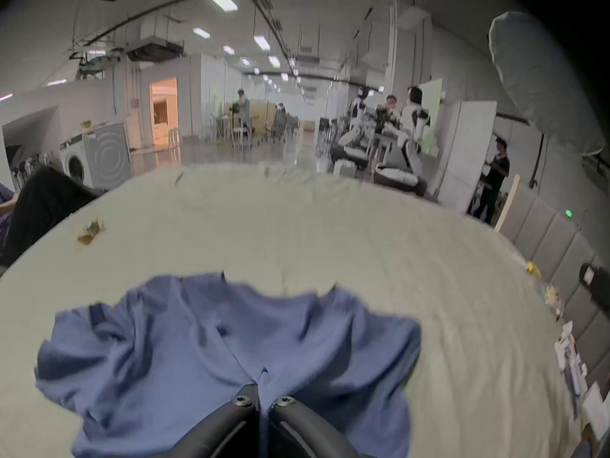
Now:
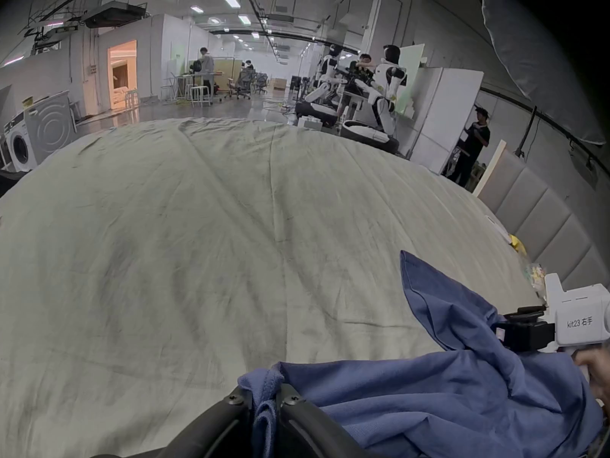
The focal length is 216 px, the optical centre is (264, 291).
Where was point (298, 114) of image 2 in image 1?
[333, 158]
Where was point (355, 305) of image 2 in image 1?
[430, 308]
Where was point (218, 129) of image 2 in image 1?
[298, 181]
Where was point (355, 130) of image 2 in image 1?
[387, 173]
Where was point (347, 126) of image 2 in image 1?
[379, 169]
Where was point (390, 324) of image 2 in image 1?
[448, 318]
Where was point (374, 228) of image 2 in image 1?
[430, 265]
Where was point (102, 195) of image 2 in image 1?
[240, 226]
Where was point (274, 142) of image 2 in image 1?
[347, 197]
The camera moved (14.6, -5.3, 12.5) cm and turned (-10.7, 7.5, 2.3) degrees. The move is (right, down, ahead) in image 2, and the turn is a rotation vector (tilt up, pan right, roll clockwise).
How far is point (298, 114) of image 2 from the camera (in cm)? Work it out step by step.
Match in image 1: (333, 158)
Lens distortion: too large to triangulate
Depth by eye ≈ 269.4 cm
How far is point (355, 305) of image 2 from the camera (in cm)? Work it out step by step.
Match in image 1: (430, 308)
Lens distortion: too large to triangulate
Depth by eye ≈ 19.3 cm
